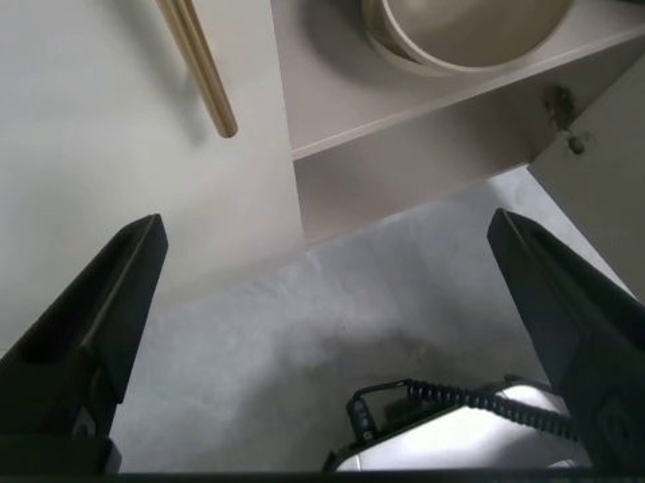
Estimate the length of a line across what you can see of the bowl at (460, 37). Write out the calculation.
Physical size ≈ 14.8 cm
Edge pixels: (370, 37), (548, 37)
Size in the image = 548 - 370 = 178 px
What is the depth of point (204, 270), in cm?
56.8
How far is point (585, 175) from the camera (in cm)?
60.0
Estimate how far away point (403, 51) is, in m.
0.382
